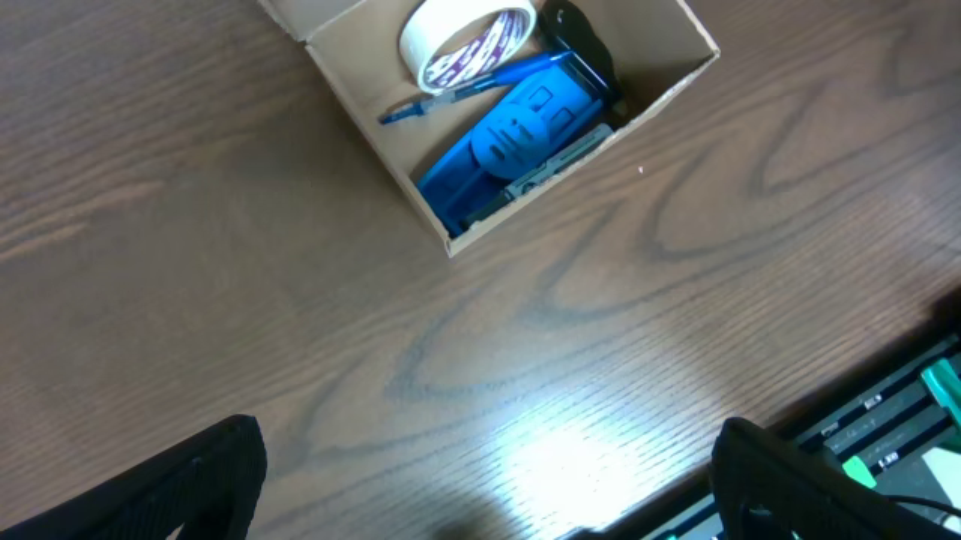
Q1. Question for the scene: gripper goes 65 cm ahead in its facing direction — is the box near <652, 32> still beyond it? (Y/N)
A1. N

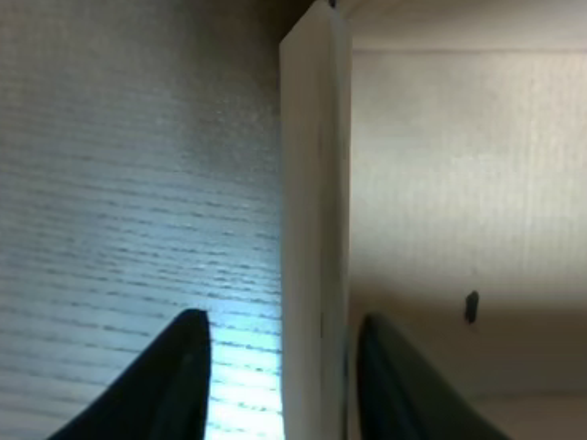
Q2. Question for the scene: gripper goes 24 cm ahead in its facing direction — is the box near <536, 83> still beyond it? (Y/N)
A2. N

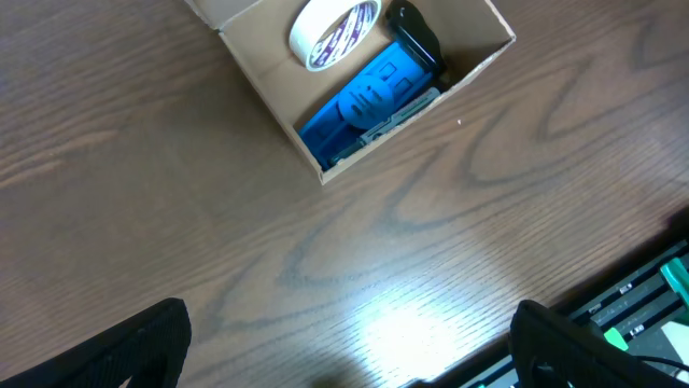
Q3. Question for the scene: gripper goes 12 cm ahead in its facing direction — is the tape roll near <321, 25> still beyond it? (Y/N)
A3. Y

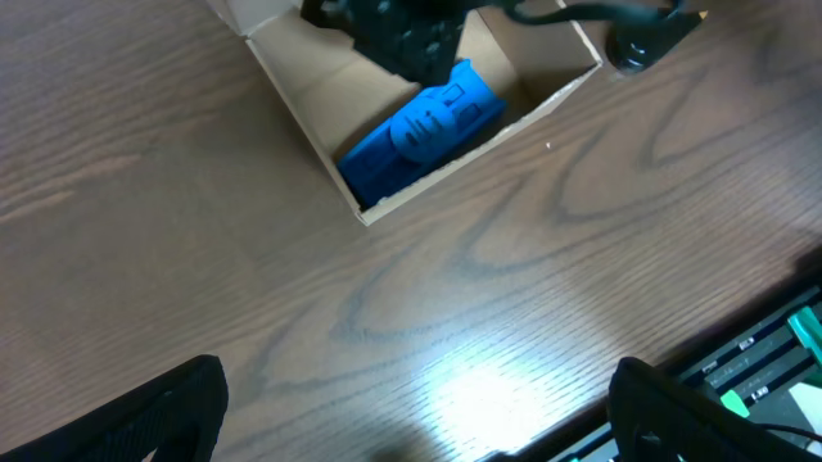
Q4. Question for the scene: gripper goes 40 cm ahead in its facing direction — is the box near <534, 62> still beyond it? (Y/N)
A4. N

